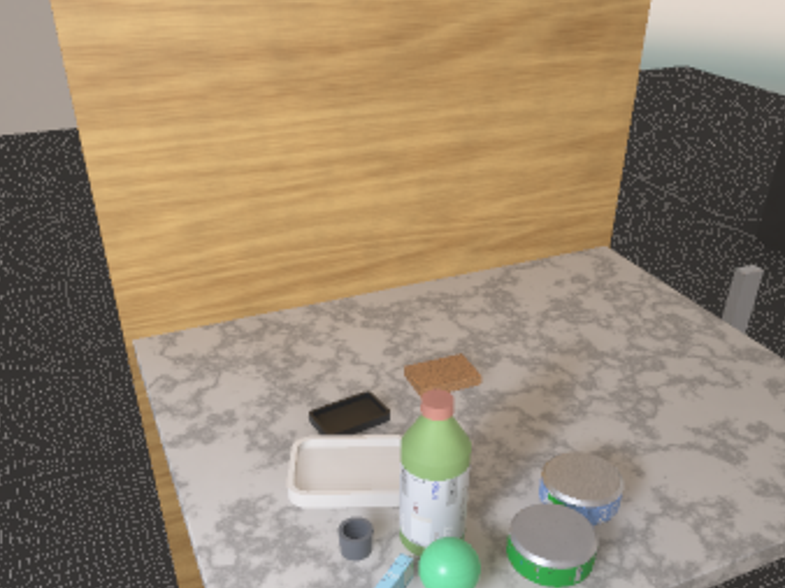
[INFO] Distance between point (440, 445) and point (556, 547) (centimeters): 15
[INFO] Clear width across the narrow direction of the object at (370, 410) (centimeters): 5
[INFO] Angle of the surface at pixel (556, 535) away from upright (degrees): 90
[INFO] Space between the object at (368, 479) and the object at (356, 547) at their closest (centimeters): 4
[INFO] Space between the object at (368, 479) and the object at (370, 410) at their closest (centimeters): 1
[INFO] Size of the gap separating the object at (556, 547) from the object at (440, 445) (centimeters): 4
